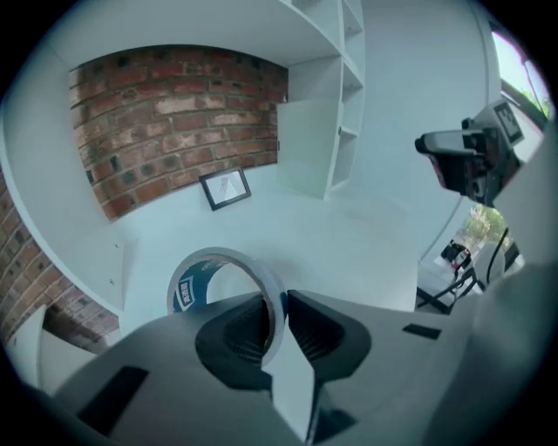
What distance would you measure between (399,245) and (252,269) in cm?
41.9

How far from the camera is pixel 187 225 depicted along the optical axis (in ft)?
1.150

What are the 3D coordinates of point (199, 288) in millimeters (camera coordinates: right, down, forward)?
(-79, 66, 112)

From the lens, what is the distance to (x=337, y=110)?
0.291 meters

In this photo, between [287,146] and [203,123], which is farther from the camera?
[287,146]

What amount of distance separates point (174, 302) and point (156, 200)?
35.4 cm

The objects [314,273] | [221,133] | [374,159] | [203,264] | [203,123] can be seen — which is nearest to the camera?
[203,264]

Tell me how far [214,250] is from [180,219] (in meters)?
0.365

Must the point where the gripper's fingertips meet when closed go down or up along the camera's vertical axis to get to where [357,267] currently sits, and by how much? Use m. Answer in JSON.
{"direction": "down", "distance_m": 0.043}

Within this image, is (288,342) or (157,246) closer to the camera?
(288,342)

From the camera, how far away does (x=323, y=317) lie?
2.47 inches

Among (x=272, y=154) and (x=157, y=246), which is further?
(x=272, y=154)

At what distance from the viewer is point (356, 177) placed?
2.130 ft

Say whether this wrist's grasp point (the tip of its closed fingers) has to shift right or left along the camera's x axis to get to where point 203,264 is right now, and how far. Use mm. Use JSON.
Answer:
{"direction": "left", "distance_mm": 73}

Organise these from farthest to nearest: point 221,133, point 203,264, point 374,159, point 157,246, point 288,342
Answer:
point 374,159 > point 221,133 > point 157,246 > point 288,342 > point 203,264

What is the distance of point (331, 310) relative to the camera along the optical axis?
66 millimetres

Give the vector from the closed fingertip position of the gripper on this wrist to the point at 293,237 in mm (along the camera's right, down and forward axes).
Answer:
(29, -18, 213)

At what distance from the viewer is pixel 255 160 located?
581mm

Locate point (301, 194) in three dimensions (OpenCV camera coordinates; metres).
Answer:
(0.089, -0.113, 0.508)

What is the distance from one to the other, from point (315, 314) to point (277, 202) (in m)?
0.406

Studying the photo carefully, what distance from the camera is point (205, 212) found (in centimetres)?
39.8

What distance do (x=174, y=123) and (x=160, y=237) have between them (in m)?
0.353

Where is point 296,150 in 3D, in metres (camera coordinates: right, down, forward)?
(0.067, -0.281, 0.465)

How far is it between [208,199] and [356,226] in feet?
1.511

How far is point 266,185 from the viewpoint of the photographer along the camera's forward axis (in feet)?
1.853

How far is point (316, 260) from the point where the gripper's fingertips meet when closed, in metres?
0.177

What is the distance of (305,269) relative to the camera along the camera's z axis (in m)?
0.251
